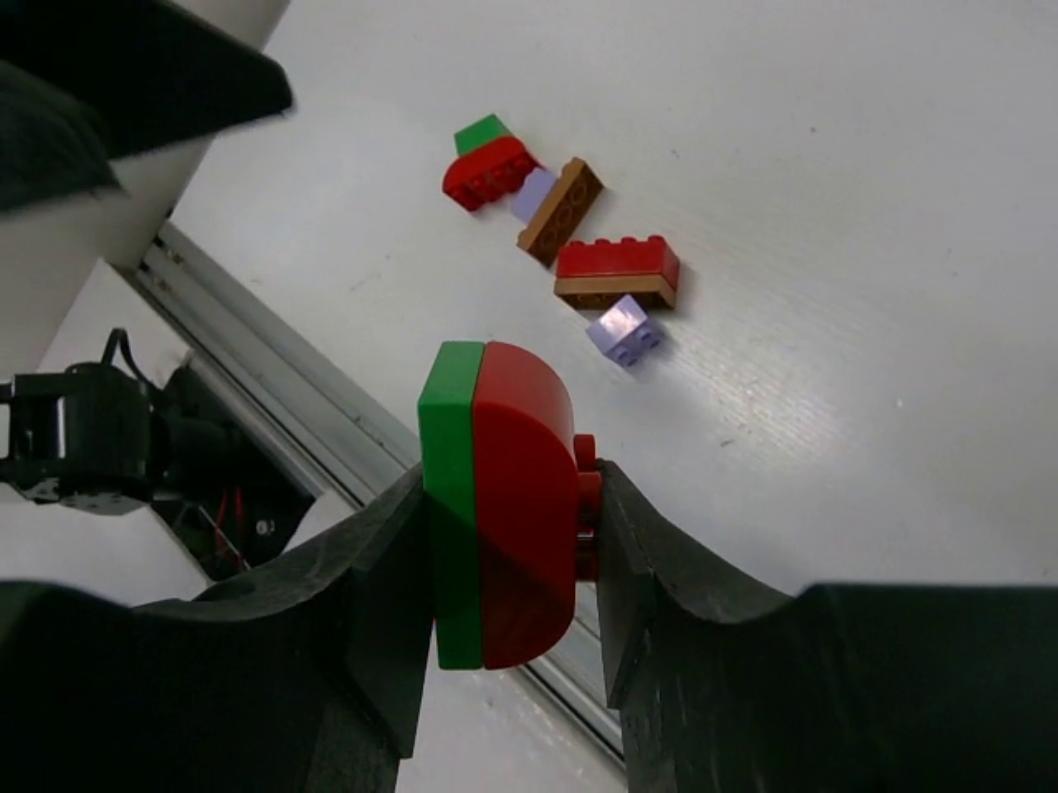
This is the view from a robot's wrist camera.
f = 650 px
Prompt: Between the red-on-brown brick seen at 615,271 and the small pale lavender brick seen at 625,331, what's the distance? Give it in cm.
Response: 3.5 centimeters

Prompt: Let's figure out how wide the small pale lavender brick seen at 625,331 is. Give it in cm.
Response: 3.2 centimeters

Prompt: Distance from camera: which is greater, the small pale lavender brick seen at 625,331 or the joined green-and-red plastic brick seen at 496,496?
Response: The small pale lavender brick

